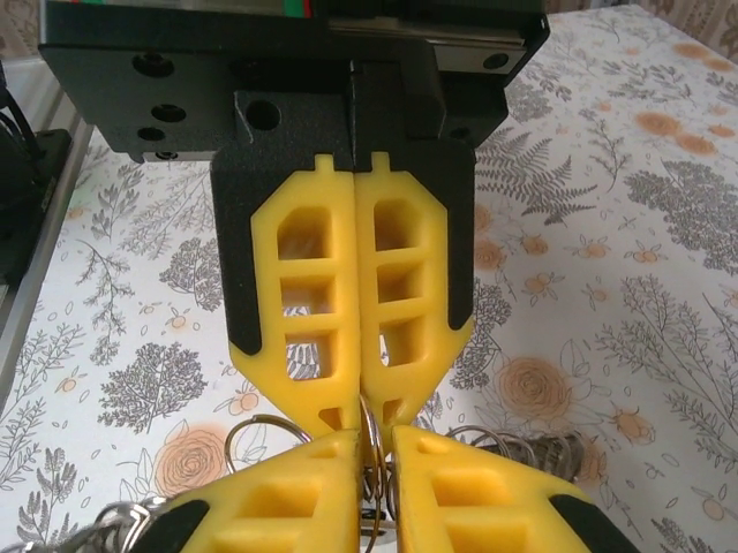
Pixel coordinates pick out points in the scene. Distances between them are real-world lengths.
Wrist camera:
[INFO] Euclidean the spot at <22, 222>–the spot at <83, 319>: 12.1 cm
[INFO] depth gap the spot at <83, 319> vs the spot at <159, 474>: 6.8 cm
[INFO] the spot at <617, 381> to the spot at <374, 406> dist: 22.3 cm
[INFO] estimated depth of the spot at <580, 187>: 37.6 cm
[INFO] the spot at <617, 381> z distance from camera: 26.2 cm
